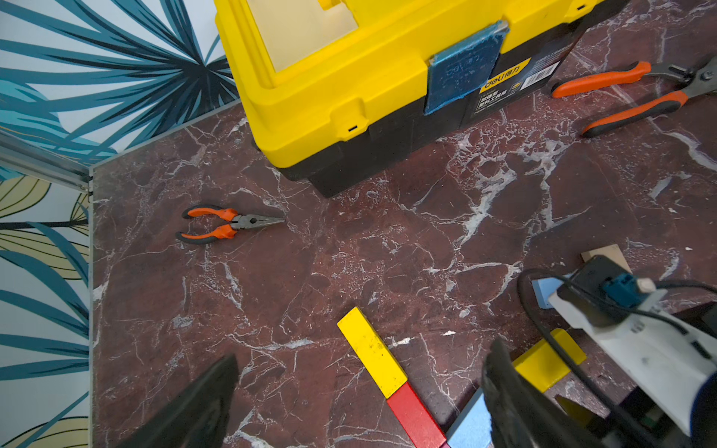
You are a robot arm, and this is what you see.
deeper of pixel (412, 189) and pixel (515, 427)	Pixel (412, 189)
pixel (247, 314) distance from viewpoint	0.33 m
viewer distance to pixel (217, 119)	0.42 m
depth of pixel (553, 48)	0.26 m
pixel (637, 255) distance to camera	0.27 m
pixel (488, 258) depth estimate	0.30 m
